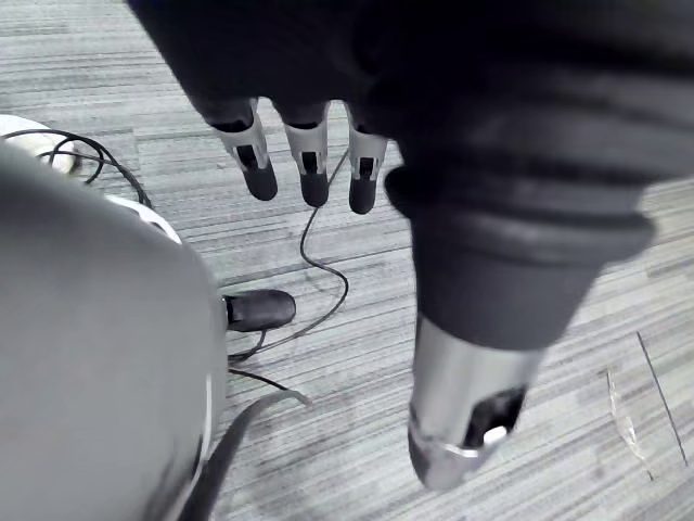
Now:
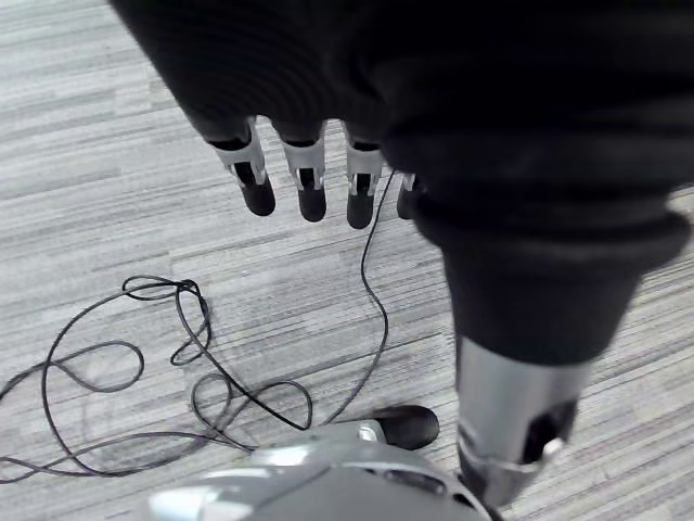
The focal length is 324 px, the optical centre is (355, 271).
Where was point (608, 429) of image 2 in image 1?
hidden
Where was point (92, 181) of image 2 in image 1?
[35, 37]
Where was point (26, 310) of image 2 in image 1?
out of view
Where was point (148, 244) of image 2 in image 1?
[106, 118]
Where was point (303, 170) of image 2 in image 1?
on the gripper
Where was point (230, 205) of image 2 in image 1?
hidden
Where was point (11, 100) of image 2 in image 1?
out of view
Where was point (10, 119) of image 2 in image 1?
out of view
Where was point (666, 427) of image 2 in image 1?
[575, 335]
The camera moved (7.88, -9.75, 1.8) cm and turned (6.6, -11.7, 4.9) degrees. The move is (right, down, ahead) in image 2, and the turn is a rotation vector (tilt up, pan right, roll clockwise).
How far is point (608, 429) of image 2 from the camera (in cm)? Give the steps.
Same point in image 1: hidden, so can't triangulate
Depth by eye ≈ 52.4 cm
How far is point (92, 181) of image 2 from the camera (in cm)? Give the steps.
Same point in image 1: (35, 37)
Lens distortion: too large to triangulate
Depth by eye ≈ 62.3 cm
